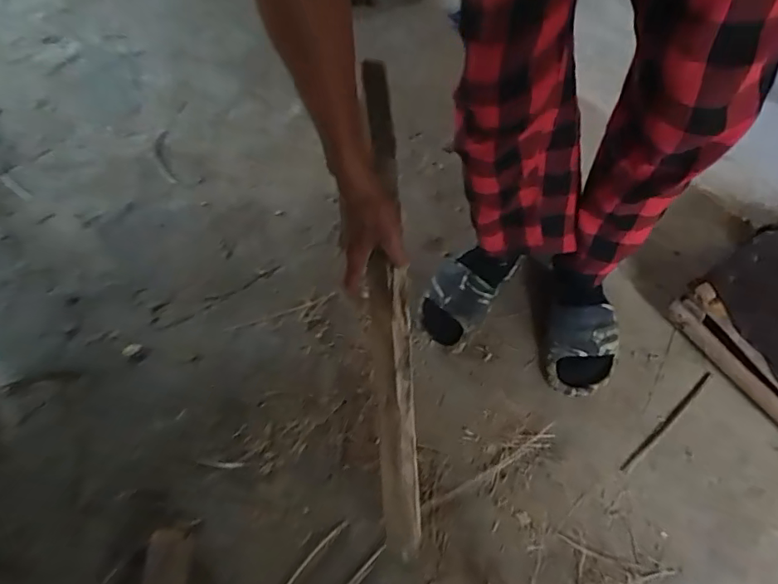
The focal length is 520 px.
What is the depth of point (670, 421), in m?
0.881
